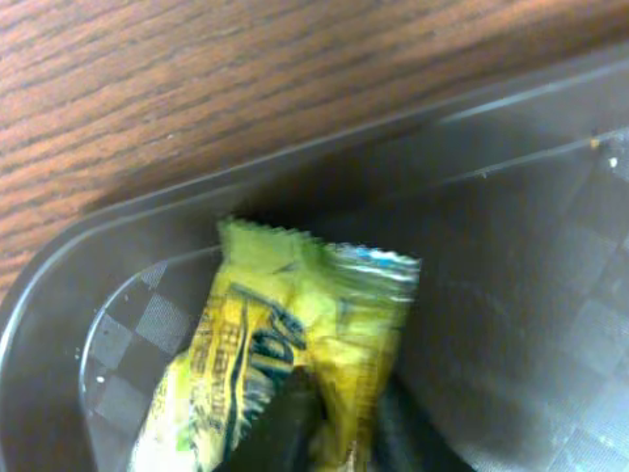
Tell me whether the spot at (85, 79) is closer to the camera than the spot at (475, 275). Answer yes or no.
No.
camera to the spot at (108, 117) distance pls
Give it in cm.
I'd estimate 11.7 cm.
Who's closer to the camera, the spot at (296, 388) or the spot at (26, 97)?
Should be the spot at (296, 388).
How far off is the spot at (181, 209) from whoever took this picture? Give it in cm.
The spot at (181, 209) sits about 10.3 cm away.
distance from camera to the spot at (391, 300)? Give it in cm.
Roughly 8.2 cm from the viewpoint.
